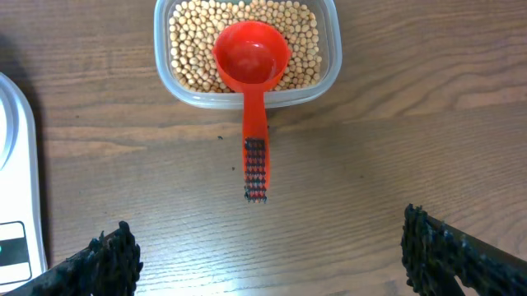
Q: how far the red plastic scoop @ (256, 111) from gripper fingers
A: 13.6 centimetres.
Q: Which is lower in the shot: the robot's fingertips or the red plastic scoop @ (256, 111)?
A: The robot's fingertips.
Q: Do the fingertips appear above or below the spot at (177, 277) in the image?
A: Above.
